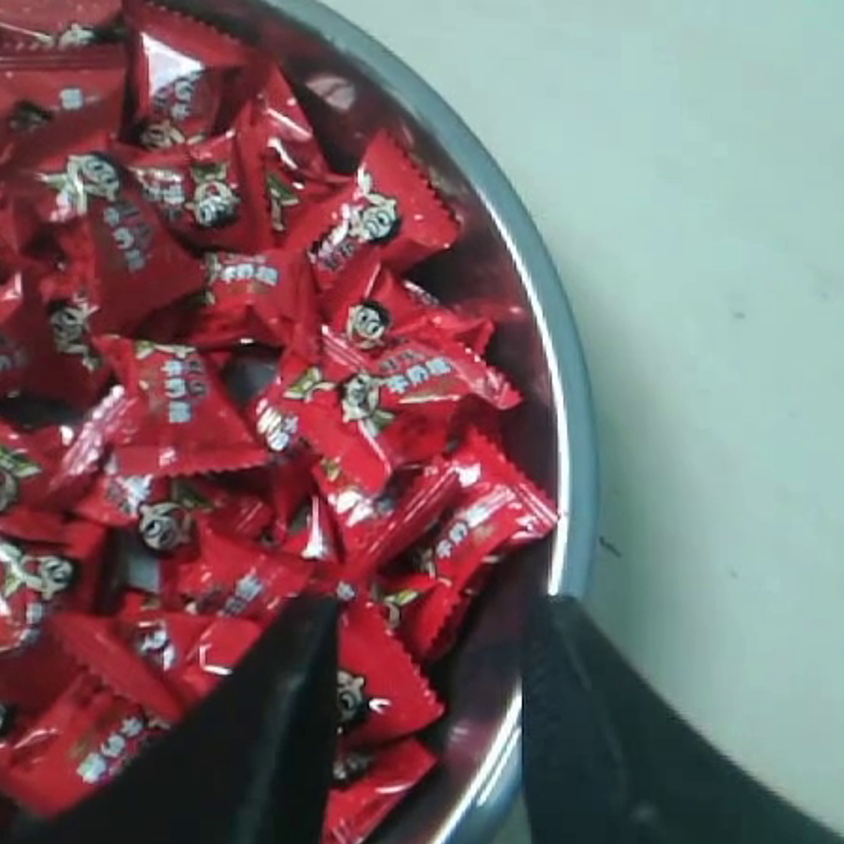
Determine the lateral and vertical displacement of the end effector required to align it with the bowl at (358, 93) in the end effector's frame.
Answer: 1.6 centimeters left, then 6.6 centimeters up.
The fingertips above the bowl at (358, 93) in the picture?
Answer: No.
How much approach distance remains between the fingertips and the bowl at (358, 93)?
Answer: 12.2 centimeters.
